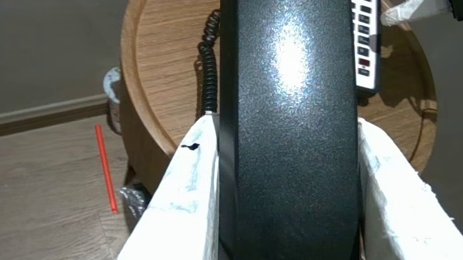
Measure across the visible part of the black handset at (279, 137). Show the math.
True span ≈ 3.2 cm
Edges: (220, 141), (357, 133)
Span in the image = √((357 - 220)² + (141 - 133)²) = 137 px
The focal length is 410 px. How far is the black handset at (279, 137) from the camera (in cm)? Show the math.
Depth = focal length × true span / span in the image = 410 × 3.2 / 137 = 9.6 cm
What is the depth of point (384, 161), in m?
0.092
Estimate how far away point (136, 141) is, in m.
0.462
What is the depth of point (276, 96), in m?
0.097
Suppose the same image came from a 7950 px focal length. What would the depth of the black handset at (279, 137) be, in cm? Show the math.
Depth = focal length × true span / span in the image = 7950 × 3.2 / 137 = 185.7 cm
